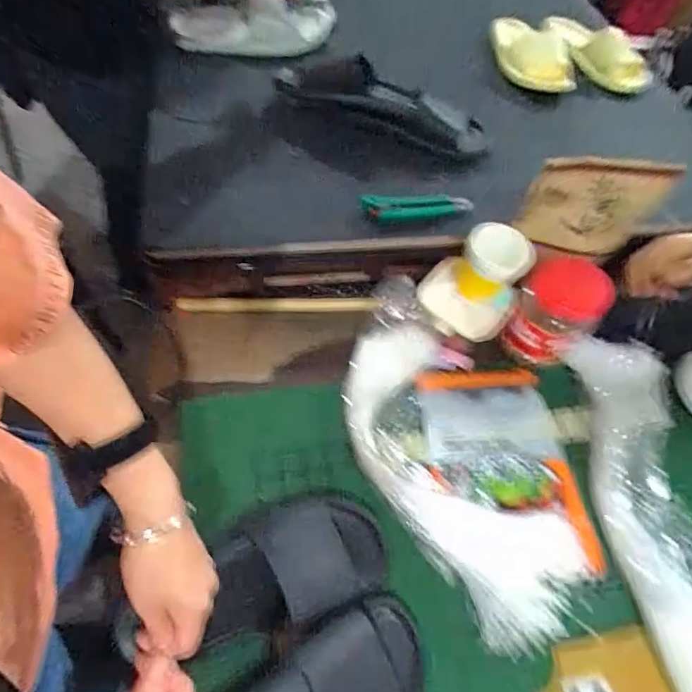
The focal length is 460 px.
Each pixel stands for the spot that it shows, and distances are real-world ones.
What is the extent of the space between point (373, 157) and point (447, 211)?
0.567 feet

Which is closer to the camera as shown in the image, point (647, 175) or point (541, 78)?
point (647, 175)

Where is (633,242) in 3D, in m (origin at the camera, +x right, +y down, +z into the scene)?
(0.401, -0.147, 0.677)

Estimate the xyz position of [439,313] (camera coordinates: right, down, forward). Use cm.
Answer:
(12.5, -4.6, 63.8)

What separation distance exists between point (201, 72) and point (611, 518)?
0.976 m

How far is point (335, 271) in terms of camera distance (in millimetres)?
666

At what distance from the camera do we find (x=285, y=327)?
2.224ft

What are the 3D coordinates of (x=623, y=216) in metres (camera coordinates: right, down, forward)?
(0.350, -0.166, 0.610)

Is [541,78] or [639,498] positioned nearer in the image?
[639,498]

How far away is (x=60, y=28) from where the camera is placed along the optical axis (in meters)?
0.662

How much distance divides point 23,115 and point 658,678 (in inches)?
49.44

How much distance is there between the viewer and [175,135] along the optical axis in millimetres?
750

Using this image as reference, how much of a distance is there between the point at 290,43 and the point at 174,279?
0.562 m

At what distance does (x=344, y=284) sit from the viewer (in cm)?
70.3

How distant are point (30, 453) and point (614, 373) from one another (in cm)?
68.9

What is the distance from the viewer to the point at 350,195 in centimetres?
68.9

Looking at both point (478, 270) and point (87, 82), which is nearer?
point (478, 270)

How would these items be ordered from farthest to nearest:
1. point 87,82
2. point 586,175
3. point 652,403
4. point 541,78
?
point 541,78 > point 87,82 > point 652,403 > point 586,175

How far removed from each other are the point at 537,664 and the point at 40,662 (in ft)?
1.470

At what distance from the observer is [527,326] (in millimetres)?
620

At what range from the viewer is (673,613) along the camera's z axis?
496mm

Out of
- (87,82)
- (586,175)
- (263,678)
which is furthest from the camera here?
(87,82)

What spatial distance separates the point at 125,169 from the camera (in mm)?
879
